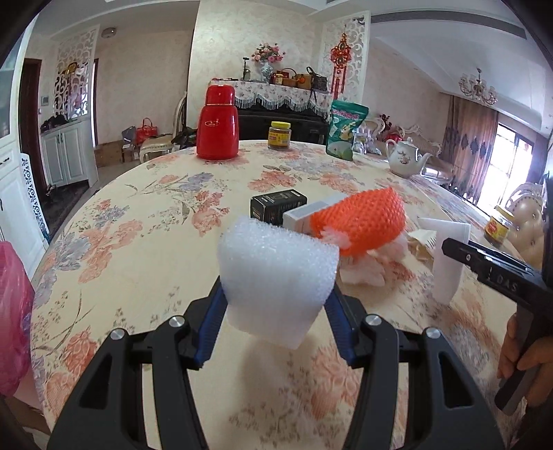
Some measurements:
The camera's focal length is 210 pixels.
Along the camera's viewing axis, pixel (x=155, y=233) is 10.9in out.
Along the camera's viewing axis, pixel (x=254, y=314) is 4.6in out.
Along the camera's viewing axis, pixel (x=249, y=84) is 79.0in out.
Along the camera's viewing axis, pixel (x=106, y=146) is 105.0in out.
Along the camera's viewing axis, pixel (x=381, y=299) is 8.7in out.
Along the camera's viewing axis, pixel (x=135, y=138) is 115.0in out.
